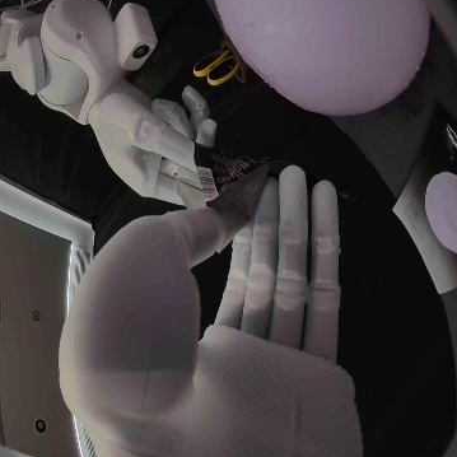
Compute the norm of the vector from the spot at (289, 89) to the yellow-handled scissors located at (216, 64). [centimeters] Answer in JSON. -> {"estimate_cm": 26.2}
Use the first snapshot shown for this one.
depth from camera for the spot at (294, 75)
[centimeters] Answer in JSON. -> {"estimate_cm": 8.8}
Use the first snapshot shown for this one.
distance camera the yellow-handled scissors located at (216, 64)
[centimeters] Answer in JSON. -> {"estimate_cm": 28.3}
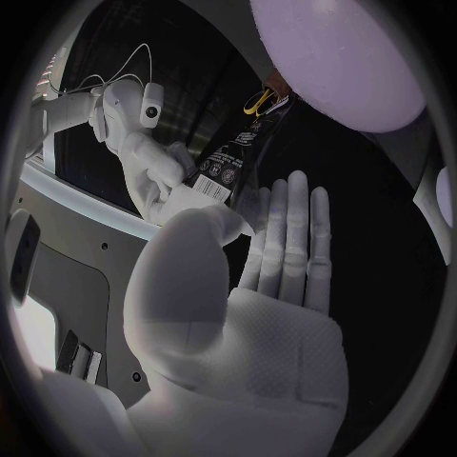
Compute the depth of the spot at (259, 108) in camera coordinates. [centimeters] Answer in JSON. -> {"estimate_cm": 25.4}
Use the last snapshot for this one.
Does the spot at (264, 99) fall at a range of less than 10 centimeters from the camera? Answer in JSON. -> {"estimate": false}
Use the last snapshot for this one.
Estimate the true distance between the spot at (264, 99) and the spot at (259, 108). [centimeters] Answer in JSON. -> {"estimate_cm": 2.5}
